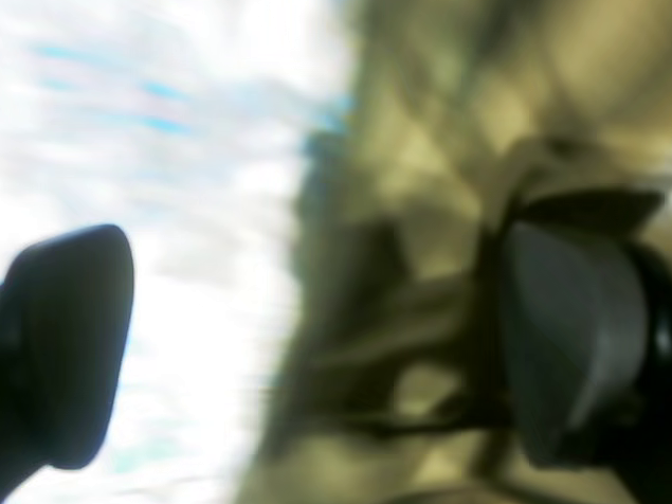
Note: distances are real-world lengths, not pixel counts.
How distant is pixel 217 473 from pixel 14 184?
137 mm

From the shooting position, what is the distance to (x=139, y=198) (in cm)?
19.7

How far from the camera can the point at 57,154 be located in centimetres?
20.4

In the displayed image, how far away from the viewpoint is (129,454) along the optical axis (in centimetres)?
24.7

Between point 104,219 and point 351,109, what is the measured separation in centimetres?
10.8

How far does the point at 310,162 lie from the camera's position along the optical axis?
0.550ft

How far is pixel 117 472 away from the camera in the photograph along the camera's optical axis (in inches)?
10.01

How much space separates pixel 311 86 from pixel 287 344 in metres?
0.08

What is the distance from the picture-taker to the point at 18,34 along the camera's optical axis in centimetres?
19.1

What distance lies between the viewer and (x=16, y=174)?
215 millimetres

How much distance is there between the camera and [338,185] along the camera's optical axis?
15.8 centimetres

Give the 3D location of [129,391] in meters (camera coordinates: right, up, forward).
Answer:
(-0.085, -0.058, 0.233)

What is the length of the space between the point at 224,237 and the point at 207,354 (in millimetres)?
48

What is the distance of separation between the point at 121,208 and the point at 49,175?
0.104ft

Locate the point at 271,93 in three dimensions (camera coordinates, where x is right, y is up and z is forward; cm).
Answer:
(-1.8, 4.4, 16.5)

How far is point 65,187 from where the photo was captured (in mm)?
209

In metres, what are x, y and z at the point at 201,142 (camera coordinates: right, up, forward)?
(-0.041, 0.033, 0.180)
